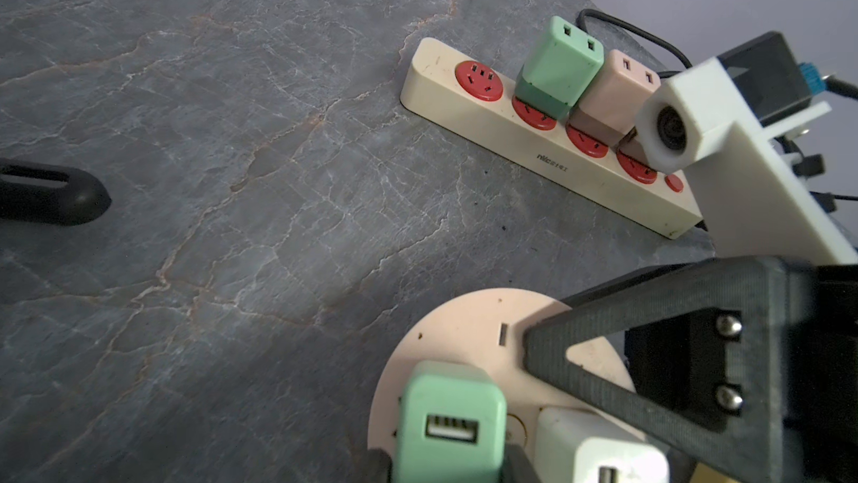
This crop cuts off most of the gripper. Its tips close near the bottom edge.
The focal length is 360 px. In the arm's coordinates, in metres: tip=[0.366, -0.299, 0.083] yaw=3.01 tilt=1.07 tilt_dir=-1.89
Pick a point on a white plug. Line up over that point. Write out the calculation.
White plug: at (601, 472)
Spot straight below the gripper: (435, 465)
Offset right in the picture ≈ 0.041 m
Offset up in the picture ≈ -0.002 m
Picture right, in the arm's axes = (cos(yaw), sin(yaw)) = (cos(3.01), sin(3.01)) = (-0.991, 0.131)
Picture up, in the arm's axes = (-sin(yaw), cos(yaw)) = (-0.131, -0.991)
Move = offset right · picture right + offset up · picture up = 0.041 · (-0.991, 0.131) + (-0.002) · (-0.131, -0.991) = (-0.040, 0.007) m
Goal = tip + move = (0.366, -0.299) + (-0.040, 0.007) = (0.326, -0.292) m
Distance to move = √((-0.040)² + 0.007²) = 0.041 m
Lined up already (within 0.02 m)? 0.041 ≥ 0.02, so no
